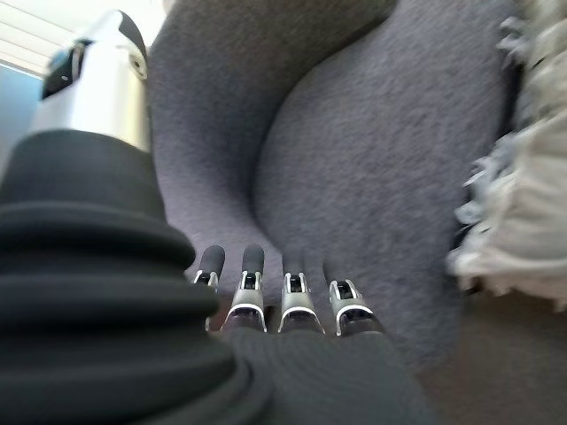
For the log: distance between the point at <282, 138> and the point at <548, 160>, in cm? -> 51.8 cm
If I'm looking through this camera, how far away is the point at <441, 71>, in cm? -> 39.3 cm
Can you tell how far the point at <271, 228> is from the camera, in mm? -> 649 mm
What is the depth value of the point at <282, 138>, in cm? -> 73.7 cm
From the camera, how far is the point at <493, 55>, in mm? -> 360 mm
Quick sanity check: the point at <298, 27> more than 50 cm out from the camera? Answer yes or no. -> Yes
